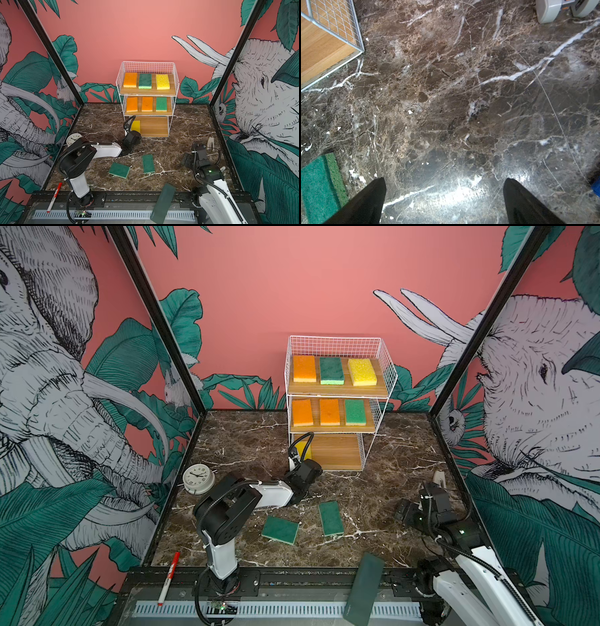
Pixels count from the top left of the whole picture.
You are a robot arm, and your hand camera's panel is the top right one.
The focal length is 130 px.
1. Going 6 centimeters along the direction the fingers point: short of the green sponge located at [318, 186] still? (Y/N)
Y
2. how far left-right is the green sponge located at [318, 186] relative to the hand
22 centimeters to the left to line up with the green sponge located at [318, 186].
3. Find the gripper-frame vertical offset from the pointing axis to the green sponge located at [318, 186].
Roughly 12 centimeters down.
